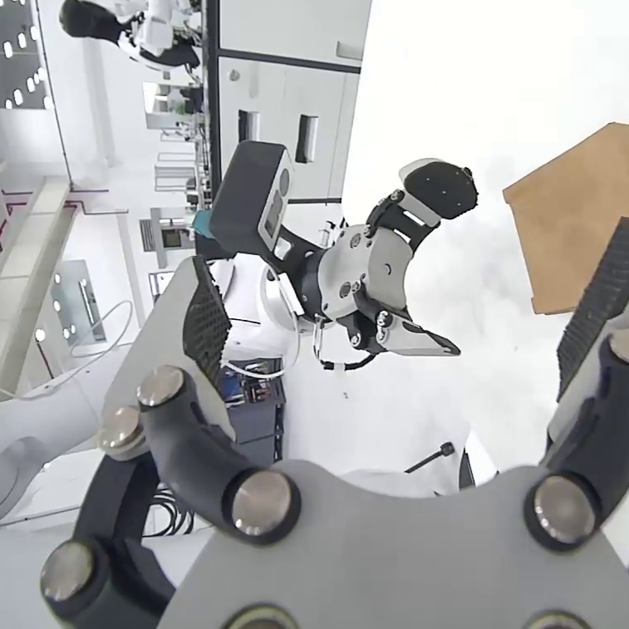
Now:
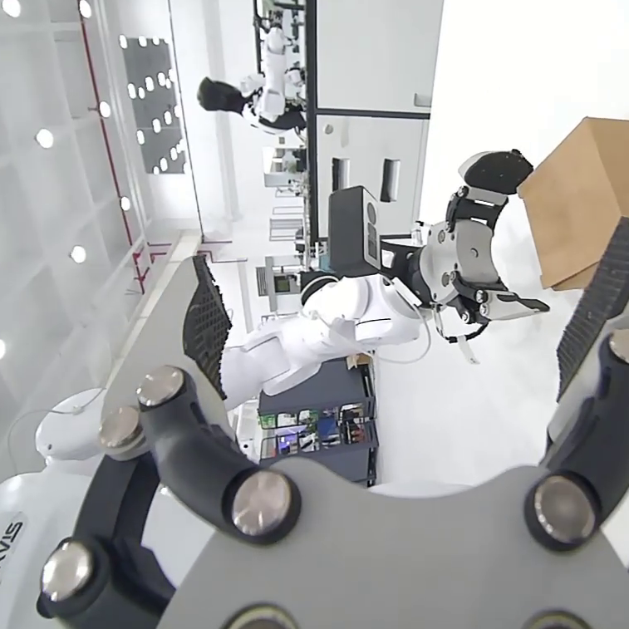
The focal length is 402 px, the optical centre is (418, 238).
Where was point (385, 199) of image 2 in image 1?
[300, 159]
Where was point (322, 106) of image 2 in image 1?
[226, 47]
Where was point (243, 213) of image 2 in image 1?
[121, 159]
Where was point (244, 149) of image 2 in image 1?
[120, 85]
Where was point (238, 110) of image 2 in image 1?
[113, 39]
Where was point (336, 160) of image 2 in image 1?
[244, 113]
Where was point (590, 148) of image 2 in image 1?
[613, 158]
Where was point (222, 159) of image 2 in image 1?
[93, 95]
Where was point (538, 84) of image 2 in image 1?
[505, 54]
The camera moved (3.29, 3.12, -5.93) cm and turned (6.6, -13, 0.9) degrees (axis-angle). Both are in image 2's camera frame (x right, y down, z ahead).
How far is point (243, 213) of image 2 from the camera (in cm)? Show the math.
In image 1: (121, 159)
Lens distortion: small
With the camera's turn undone = (121, 159) rotated by (-6.6, 13, -0.9) degrees = (246, 216)
Shift in x = 246 - 243 = 3 px, too small to triangulate
Depth by eye ≈ 645.4 cm
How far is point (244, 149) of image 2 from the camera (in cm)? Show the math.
In image 1: (120, 85)
Lens distortion: small
With the camera's turn undone = (120, 85) rotated by (-6.6, 13, -0.9) degrees = (248, 154)
Shift in y = 154 - 149 = 5 px, too small to triangulate
Depth by eye ≈ 609.8 cm
